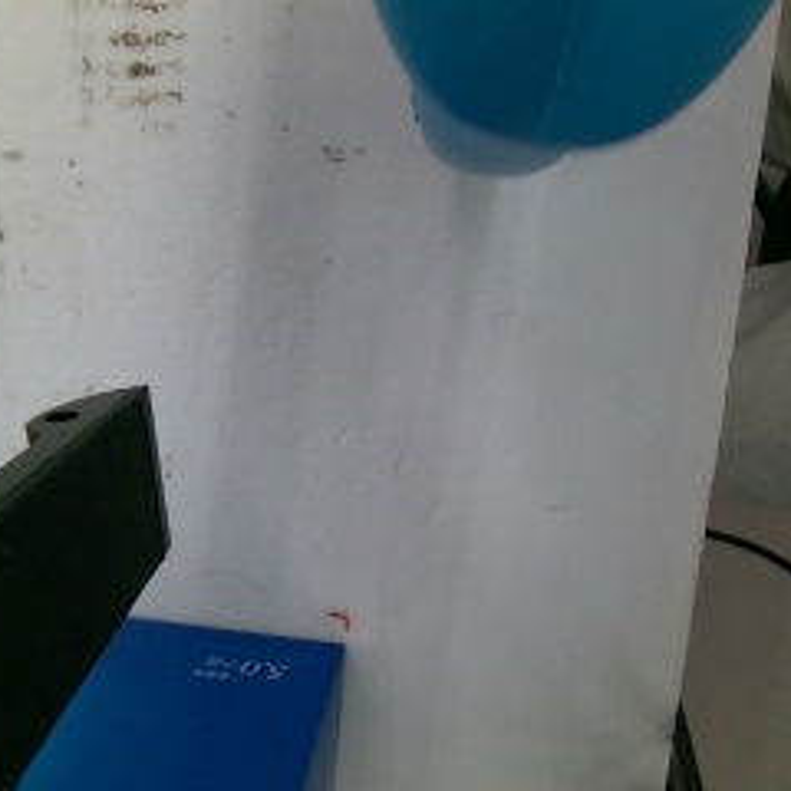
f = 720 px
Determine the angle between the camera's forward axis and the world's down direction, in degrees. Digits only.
9

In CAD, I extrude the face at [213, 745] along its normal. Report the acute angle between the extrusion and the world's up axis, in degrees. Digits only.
88

